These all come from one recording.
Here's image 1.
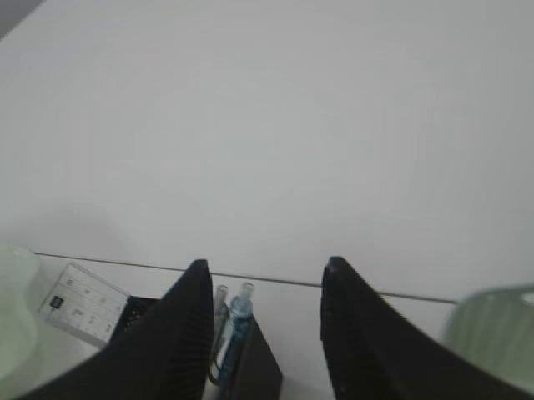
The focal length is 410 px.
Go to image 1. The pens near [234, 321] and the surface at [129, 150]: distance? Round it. 0.33 m
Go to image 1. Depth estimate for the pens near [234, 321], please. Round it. 0.20 m
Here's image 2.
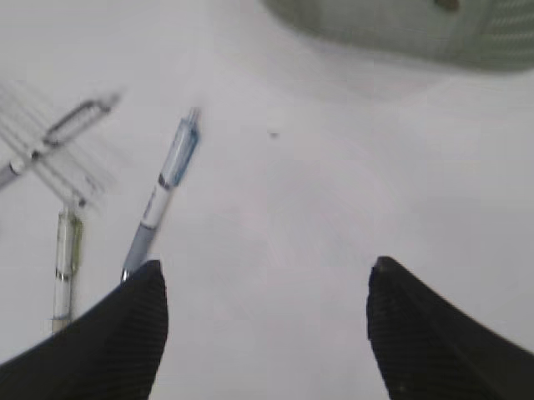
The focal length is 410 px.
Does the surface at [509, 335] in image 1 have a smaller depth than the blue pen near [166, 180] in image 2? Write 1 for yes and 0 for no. 1
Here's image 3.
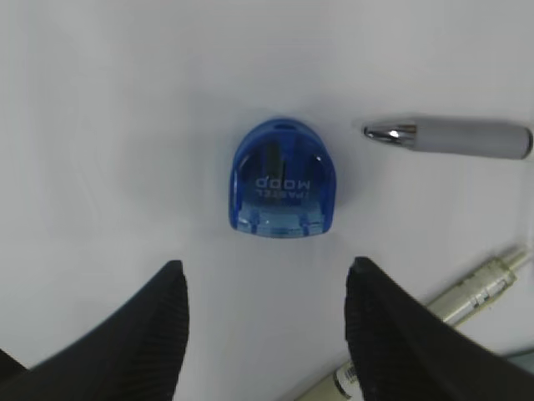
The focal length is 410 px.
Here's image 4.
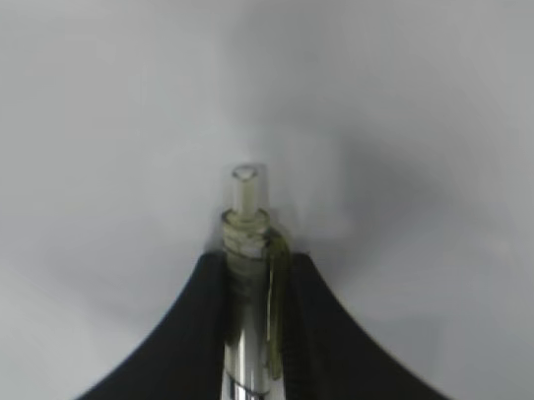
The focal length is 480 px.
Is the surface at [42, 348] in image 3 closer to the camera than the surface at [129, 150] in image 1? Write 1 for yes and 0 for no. 1
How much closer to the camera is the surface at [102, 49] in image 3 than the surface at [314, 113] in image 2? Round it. 0.14 m
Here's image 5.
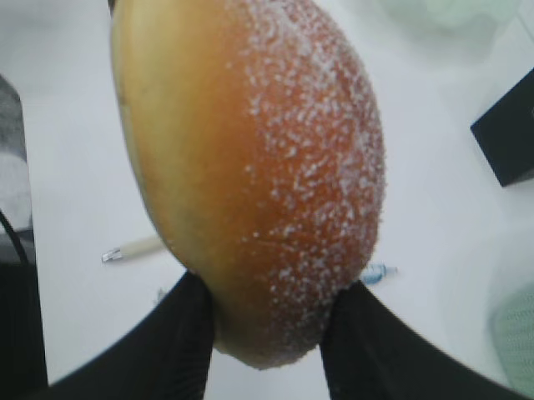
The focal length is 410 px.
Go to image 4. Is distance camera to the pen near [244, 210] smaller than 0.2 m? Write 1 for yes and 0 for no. 1
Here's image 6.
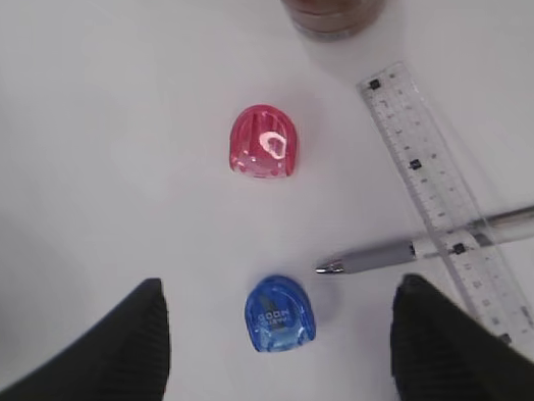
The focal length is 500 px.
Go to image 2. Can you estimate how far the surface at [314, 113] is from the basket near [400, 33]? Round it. 0.07 m
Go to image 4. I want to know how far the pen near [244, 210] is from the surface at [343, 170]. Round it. 0.02 m
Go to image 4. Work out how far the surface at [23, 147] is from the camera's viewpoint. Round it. 0.11 m
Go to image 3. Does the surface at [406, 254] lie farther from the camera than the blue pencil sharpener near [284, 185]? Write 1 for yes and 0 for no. 1
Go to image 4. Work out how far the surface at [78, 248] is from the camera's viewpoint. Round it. 0.12 m
